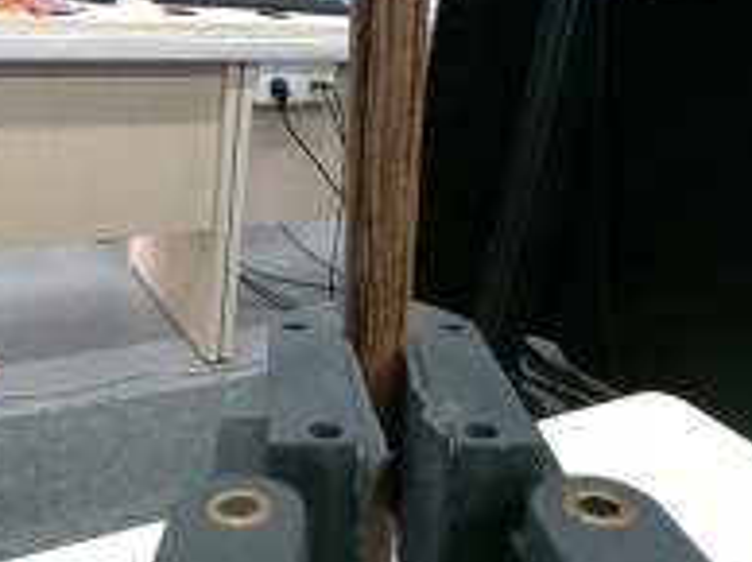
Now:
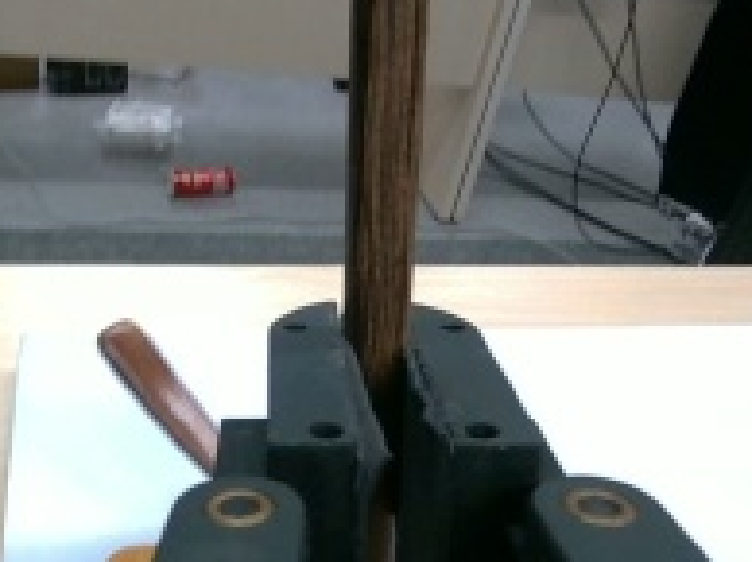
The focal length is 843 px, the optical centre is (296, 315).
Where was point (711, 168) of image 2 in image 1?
[449, 272]
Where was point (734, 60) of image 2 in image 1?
[444, 172]
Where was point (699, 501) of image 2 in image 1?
out of view
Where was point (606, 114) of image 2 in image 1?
hidden
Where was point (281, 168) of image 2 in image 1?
[37, 336]
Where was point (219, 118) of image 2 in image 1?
out of view
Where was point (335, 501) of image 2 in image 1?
on the gripper
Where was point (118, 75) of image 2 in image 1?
out of view
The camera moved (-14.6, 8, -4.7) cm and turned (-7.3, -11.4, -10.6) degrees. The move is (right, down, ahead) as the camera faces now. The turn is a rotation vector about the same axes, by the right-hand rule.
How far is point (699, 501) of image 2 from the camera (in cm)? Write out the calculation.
Match in image 1: out of view, so can't triangulate
Depth ≈ 37.3 cm
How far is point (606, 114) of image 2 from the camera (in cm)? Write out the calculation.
Match in image 1: hidden, so can't triangulate
Depth ≈ 252.8 cm
